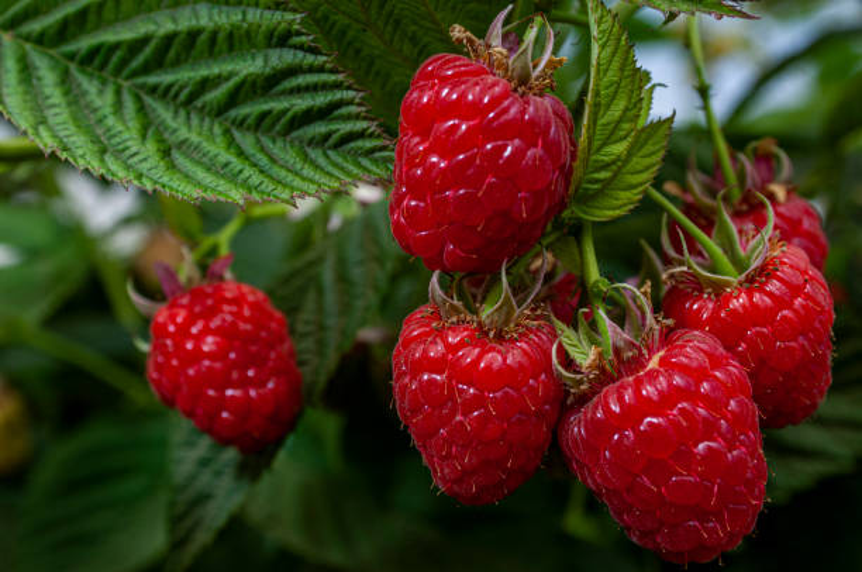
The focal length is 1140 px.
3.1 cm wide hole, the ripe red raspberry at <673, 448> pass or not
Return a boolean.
True
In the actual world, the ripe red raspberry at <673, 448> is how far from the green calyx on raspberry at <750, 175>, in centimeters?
My estimate is 4.3 cm.
